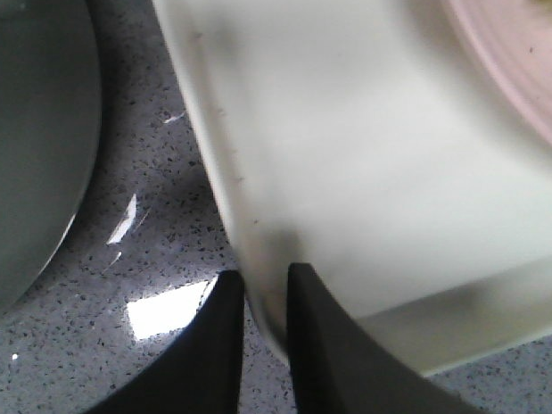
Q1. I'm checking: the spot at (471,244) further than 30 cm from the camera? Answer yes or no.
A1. No.

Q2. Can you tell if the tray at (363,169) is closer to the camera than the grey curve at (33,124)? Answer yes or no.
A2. Yes.

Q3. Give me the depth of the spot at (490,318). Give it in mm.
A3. About 134 mm.

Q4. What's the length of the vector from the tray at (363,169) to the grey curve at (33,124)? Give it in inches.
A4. About 6.2 in.

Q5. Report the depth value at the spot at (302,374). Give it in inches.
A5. About 3.8 in.

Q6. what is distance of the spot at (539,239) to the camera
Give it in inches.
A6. About 5.6 in.

